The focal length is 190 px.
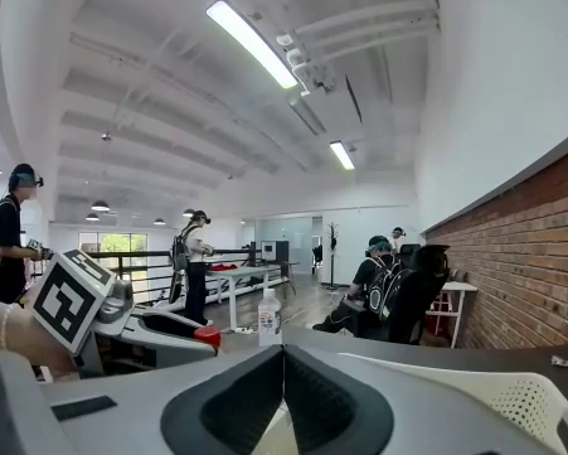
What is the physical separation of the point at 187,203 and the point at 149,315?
6.370 metres

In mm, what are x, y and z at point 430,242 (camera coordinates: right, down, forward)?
(2936, 231, 3265)

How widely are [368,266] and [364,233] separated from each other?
3.447 metres

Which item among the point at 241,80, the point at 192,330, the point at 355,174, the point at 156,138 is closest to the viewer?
the point at 192,330

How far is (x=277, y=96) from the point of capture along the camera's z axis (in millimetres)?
2797

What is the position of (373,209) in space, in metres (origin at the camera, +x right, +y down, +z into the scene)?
(2.292, -0.489, 4.647)

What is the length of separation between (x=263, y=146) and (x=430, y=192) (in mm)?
3710

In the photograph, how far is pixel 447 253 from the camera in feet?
6.855

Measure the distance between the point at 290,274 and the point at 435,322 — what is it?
379.3 cm

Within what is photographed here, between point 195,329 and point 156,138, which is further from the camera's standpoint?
point 156,138

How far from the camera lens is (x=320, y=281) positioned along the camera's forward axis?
5011 mm

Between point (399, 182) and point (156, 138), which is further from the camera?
point (399, 182)

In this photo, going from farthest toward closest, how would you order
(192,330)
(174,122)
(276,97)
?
(174,122), (276,97), (192,330)

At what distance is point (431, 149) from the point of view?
2.243 metres

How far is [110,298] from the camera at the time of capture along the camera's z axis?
5.76 inches

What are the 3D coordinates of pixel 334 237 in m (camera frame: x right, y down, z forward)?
(1.358, 0.258, 5.015)

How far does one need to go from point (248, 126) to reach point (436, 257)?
145.24 inches

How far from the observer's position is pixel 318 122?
8.337 feet

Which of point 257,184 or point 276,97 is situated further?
point 257,184

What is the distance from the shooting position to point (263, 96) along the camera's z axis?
2.804 meters

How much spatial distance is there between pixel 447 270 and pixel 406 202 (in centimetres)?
389.2

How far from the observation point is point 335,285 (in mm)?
4854

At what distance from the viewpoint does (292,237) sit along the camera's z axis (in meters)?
5.367
